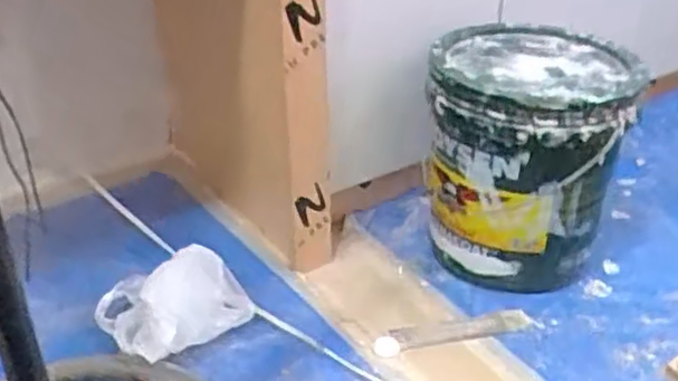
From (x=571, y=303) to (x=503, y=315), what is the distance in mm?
115

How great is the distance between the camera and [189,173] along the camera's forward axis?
1464mm

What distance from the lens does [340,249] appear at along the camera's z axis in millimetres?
1327

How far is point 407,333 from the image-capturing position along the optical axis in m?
1.107

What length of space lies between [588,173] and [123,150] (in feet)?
2.814

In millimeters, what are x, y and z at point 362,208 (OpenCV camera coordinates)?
(43, 32, 1369)

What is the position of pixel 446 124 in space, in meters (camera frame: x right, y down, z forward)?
(0.155, -0.095, 1.086)

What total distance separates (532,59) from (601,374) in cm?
46.2

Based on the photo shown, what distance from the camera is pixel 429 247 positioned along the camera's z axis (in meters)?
1.245

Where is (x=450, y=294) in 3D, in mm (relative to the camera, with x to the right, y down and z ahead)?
(179, 167, 1211)

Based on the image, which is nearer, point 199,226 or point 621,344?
point 621,344

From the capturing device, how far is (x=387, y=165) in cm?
133.3

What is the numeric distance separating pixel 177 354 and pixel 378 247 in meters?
0.452

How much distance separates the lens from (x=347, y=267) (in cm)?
125.2

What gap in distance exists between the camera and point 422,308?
3.861ft

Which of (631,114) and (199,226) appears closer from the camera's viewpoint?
(631,114)

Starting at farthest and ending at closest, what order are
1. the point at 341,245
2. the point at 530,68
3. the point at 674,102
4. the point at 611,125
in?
the point at 674,102, the point at 341,245, the point at 530,68, the point at 611,125

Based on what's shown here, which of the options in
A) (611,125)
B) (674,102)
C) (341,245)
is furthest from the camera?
(674,102)

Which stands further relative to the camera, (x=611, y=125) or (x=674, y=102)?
(x=674, y=102)

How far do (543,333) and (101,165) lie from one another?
86.3cm

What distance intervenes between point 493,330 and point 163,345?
476 mm

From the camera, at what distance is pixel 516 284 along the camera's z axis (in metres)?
1.206

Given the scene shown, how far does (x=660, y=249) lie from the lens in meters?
1.293
